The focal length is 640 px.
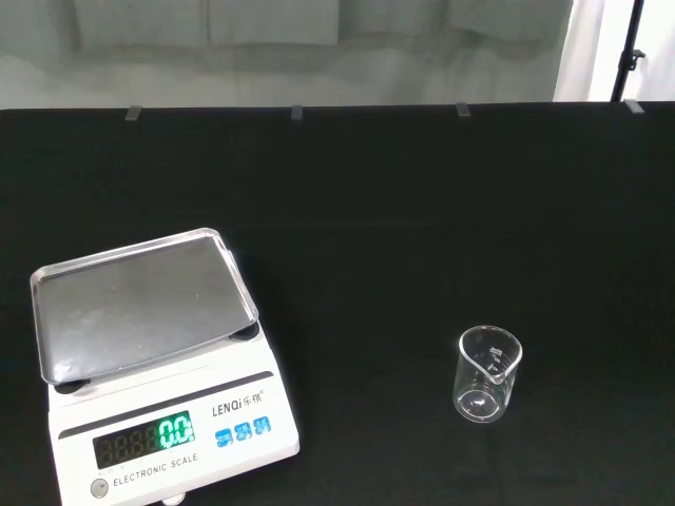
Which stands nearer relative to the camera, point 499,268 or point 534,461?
point 534,461

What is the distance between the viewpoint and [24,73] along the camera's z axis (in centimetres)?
114.6

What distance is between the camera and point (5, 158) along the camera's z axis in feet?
3.026

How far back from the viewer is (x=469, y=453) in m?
0.566

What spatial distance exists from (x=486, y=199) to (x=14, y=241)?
593 millimetres

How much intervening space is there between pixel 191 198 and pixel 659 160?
0.662 meters

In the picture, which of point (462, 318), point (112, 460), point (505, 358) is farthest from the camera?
point (462, 318)

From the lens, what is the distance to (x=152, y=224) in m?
0.809

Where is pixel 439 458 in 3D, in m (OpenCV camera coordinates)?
(0.086, 0.178, 0.563)

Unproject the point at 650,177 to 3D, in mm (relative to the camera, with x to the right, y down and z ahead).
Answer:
(428, -106, 899)

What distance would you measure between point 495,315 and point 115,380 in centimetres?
38.6

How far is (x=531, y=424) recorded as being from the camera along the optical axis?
1.933 feet

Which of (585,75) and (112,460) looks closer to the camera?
(112,460)

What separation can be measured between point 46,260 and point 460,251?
486 millimetres

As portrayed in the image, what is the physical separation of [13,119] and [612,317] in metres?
0.901

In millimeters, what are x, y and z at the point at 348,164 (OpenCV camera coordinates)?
(11, -128, 919)

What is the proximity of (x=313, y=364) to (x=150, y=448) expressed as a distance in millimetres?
176

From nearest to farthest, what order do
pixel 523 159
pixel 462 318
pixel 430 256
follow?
1. pixel 462 318
2. pixel 430 256
3. pixel 523 159

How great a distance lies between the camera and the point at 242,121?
1.011m

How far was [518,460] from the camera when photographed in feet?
1.845

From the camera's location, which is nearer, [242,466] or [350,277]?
[242,466]

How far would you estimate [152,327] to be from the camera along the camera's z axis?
59.6 centimetres

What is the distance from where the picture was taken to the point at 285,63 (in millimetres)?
1147
